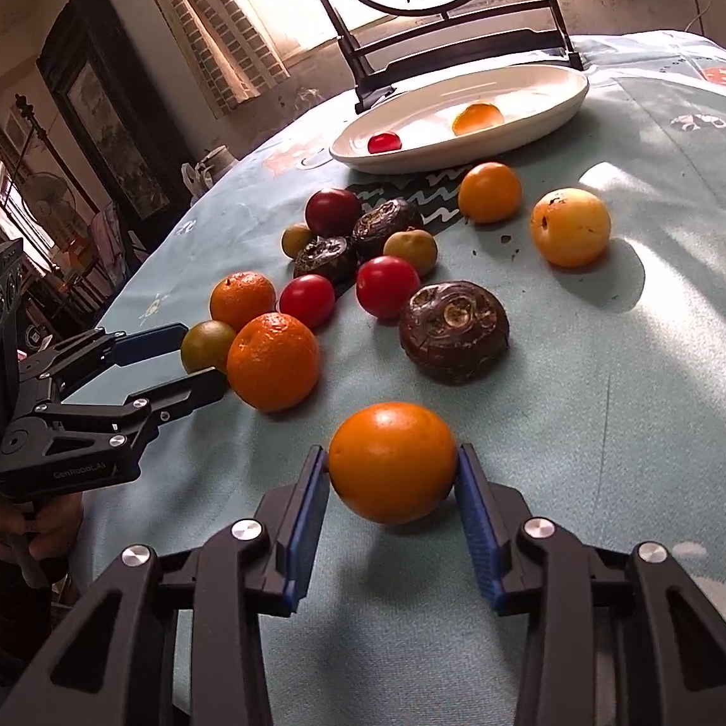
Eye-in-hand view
If the image were flipped so that left becomes right, which side of the small orange fruit near (392, 463) would the greenish fruit near (208, 345) be on, left or right? right
Would sliding the small orange fruit near (392, 463) rightward in the image start closing the horizontal gap to the greenish fruit near (208, 345)? no
Ranked by vertical place in the image, with rank 1 nearest the top edge, which of the greenish fruit near (208, 345) or the small orange fruit near (392, 463) has the lower-numbered rank? the greenish fruit
Someone ordered these by distance from the lens, farthest first: the small orange fruit near (392, 463), then the greenish fruit near (208, 345). Is that wrong or correct? wrong
Tearing strips off a print of this image starting at its bottom, which of the small orange fruit near (392, 463) or the greenish fruit near (208, 345) is torn away first? the small orange fruit
Suppose the greenish fruit near (208, 345) were placed in the small orange fruit near (392, 463)'s spot. Would it appear smaller in the camera image than it does now? no
